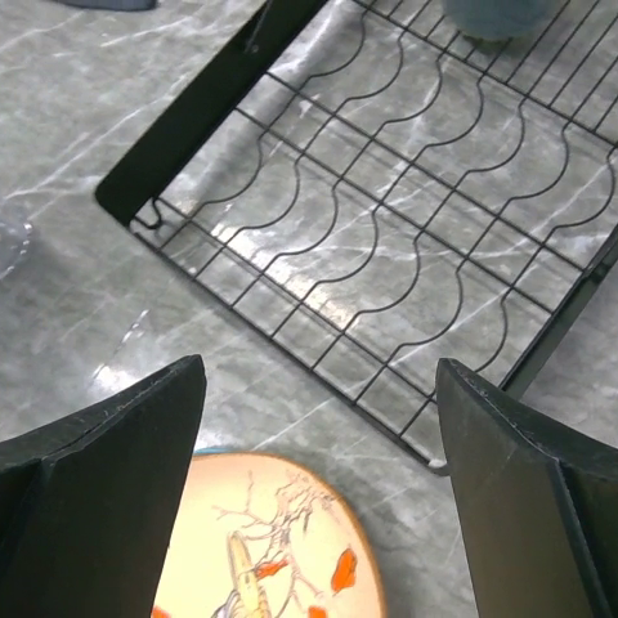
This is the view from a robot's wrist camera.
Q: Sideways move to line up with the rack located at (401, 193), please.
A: Right 0.052 m
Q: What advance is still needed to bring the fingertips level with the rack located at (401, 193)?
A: 0.227 m
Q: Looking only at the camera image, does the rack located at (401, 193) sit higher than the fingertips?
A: Yes
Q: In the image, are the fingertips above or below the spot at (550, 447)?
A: Above
